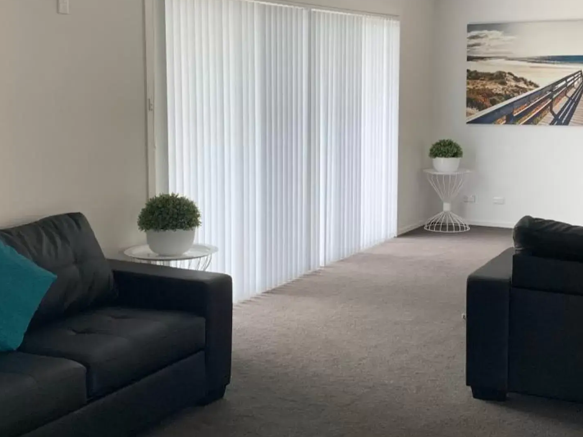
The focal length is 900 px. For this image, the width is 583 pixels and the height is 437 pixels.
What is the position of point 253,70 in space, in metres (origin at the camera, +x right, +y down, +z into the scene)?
(-0.26, -1.02, 6.19)

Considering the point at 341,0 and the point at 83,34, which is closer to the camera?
the point at 83,34

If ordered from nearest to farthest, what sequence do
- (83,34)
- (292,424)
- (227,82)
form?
(292,424) < (83,34) < (227,82)

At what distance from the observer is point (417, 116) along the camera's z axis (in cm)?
899

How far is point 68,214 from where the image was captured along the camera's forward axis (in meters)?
4.62

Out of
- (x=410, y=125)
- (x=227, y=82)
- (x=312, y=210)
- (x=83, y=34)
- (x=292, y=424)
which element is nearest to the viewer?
(x=292, y=424)

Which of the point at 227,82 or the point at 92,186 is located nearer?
the point at 92,186

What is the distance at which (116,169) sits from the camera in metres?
5.16

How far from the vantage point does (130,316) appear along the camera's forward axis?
4266mm

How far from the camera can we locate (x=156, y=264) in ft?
16.3

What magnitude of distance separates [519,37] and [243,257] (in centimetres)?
419

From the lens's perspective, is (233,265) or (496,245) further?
(496,245)

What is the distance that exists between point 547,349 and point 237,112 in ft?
9.14

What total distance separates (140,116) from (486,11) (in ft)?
16.0

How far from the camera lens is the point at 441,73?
9.29m

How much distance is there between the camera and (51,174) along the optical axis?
15.6 ft

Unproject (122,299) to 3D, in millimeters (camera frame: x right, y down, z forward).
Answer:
(-830, 399, 4560)

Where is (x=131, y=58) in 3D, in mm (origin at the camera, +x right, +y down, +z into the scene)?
(-908, -916, 5196)

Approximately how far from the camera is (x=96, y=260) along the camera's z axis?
4490mm

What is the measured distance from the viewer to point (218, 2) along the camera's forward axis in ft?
19.1

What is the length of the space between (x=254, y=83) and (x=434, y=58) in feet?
11.8

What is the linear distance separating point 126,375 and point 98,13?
2110 millimetres

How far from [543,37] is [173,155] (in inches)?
184
